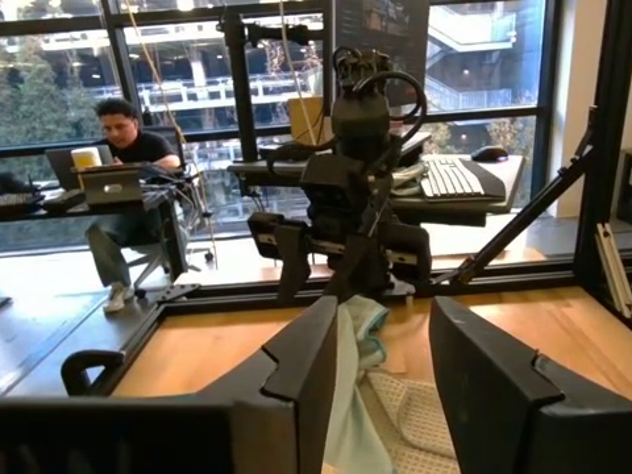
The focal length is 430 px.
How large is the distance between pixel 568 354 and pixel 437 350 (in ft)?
1.807

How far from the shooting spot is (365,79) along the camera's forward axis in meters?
0.431

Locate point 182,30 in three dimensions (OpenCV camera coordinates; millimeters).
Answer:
(-931, -1445, 3060)

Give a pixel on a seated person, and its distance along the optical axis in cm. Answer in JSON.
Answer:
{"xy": [149, 145], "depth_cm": 265.5}

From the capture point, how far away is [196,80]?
315.1 cm

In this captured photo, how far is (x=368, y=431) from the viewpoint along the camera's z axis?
0.437 m

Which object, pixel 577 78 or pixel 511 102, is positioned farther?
pixel 511 102

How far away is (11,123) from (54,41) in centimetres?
67.4

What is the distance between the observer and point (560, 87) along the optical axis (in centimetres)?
288.7

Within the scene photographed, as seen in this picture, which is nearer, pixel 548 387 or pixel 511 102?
pixel 548 387

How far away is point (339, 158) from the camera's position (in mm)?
394

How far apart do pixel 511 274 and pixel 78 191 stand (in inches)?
74.43

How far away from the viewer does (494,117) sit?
3.172 m

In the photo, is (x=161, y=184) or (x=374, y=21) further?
(x=161, y=184)

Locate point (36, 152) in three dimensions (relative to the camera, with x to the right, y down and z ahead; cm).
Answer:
(-204.4, -62.2, 326.2)

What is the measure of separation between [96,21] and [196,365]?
3.215 metres

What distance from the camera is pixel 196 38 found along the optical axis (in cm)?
307.2

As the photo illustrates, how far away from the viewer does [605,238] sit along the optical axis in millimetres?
632
